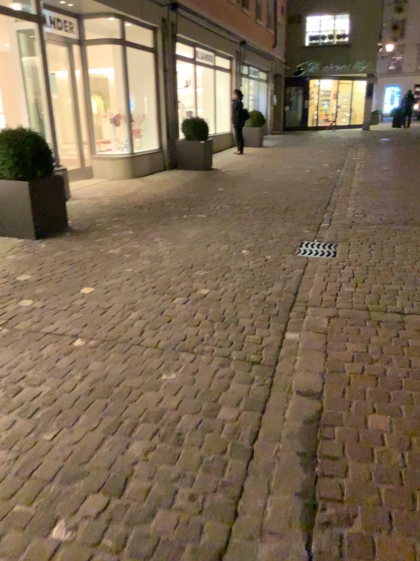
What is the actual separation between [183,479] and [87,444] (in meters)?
0.44

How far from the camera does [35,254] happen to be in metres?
4.25

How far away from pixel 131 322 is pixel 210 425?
1.13 meters

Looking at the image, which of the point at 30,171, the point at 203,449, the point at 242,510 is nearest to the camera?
the point at 242,510

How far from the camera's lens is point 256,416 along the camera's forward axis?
2.07 metres

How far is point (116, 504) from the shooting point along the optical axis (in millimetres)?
1609

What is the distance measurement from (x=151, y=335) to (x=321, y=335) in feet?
3.38

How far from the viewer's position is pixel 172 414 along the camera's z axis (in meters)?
2.08

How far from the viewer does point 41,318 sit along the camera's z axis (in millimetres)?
3020

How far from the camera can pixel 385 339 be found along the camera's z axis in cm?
271

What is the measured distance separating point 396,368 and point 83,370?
1625 millimetres

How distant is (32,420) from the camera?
6.66ft

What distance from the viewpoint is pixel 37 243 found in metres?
4.57

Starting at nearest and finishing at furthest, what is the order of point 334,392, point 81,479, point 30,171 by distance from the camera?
point 81,479 → point 334,392 → point 30,171

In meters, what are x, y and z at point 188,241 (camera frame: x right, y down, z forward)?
(-0.21, -0.33, 4.68)

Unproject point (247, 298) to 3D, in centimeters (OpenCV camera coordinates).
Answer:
(27, 17, 334)

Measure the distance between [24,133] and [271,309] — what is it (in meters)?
3.19

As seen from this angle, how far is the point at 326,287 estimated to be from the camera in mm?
3529

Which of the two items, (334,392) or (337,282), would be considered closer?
(334,392)

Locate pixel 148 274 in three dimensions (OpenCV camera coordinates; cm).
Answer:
(-49, 0, 380)

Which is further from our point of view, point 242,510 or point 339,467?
point 339,467

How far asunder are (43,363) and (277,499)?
1.44 meters
